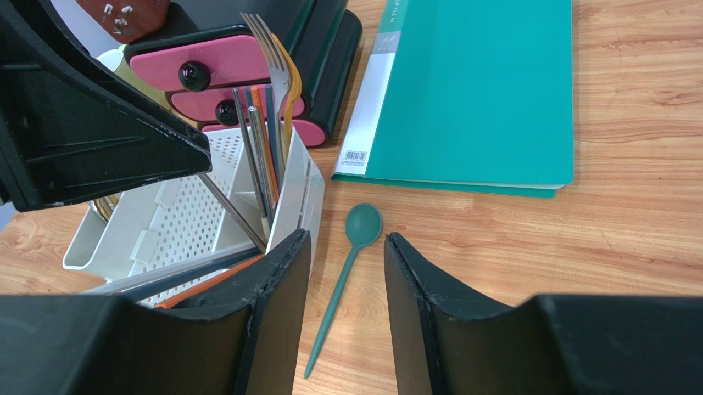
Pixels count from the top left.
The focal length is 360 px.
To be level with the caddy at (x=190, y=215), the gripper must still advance 14.9 centimetres.
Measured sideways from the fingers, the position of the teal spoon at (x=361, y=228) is 1.6 centimetres right.
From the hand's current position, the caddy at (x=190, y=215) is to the left.
